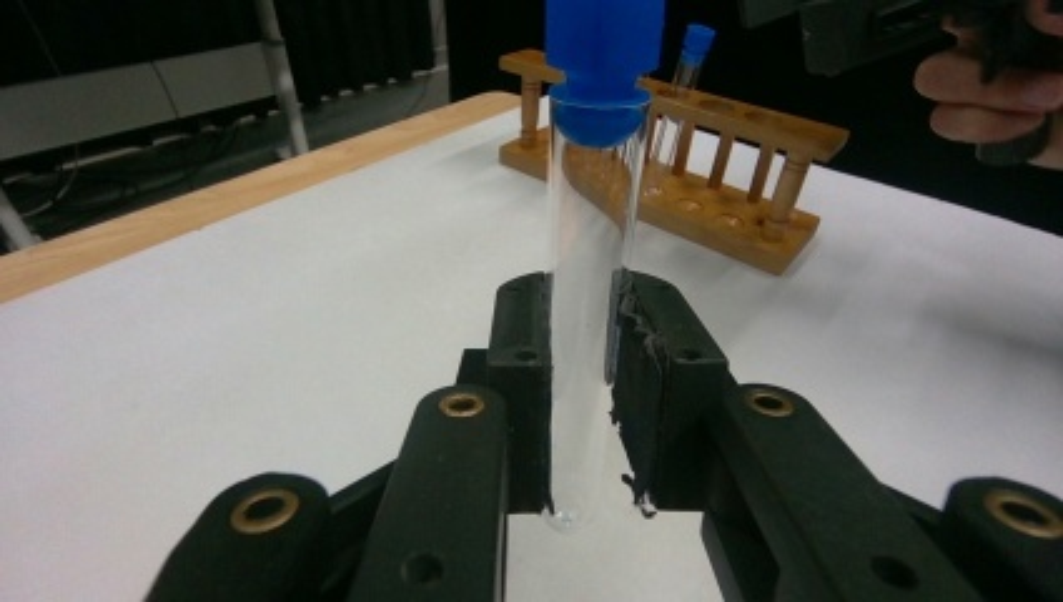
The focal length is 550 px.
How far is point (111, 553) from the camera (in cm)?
19.6
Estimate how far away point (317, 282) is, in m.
0.324
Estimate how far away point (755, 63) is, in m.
0.878
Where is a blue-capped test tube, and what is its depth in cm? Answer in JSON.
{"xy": [602, 31], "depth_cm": 6.2}
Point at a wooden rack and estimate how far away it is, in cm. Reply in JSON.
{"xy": [755, 227], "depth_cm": 36.1}
